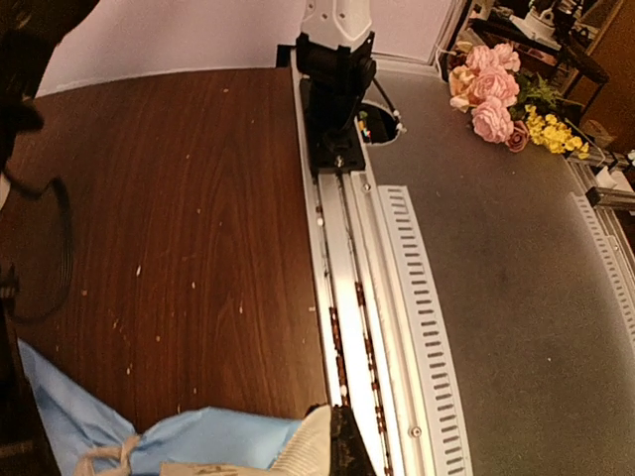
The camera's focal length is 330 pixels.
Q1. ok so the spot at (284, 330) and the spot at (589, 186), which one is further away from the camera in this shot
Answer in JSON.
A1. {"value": "spot at (589, 186)"}

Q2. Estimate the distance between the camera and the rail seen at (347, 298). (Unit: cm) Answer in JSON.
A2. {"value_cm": 32.8}

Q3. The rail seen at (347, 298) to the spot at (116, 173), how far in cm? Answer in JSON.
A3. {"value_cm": 32.6}

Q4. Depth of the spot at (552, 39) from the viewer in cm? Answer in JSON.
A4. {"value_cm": 80.4}

